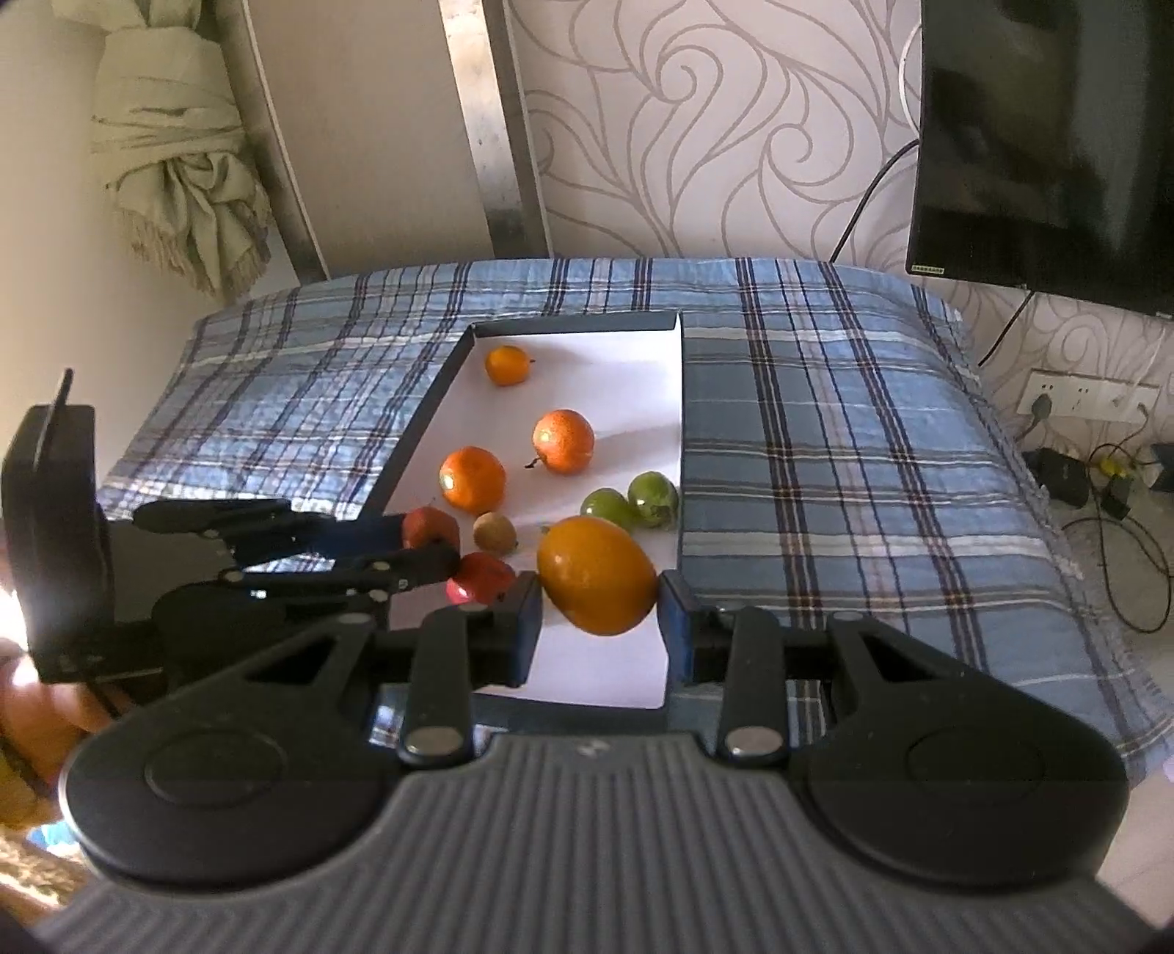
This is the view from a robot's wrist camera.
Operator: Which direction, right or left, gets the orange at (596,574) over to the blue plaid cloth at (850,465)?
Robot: Right
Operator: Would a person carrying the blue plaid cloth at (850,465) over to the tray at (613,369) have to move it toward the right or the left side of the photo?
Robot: Left
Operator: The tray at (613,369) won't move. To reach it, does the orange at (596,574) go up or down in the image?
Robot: Up
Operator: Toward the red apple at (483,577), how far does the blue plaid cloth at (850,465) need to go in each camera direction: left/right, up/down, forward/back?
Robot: Left 0.219 meters / down 0.052 meters / back 0.070 meters
